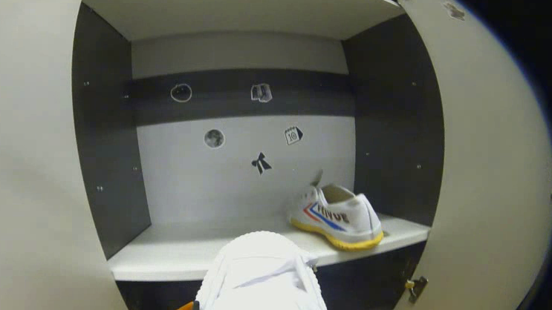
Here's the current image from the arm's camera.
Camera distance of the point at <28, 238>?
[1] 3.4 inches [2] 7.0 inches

1

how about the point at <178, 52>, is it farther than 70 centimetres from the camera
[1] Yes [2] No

2

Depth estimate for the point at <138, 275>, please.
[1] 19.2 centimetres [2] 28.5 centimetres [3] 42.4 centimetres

1

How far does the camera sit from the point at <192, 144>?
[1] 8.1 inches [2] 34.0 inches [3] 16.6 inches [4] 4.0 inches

3

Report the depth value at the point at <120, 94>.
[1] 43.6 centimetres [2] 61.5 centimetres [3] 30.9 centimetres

3

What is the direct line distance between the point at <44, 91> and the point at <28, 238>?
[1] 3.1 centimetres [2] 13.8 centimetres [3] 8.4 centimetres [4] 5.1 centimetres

2

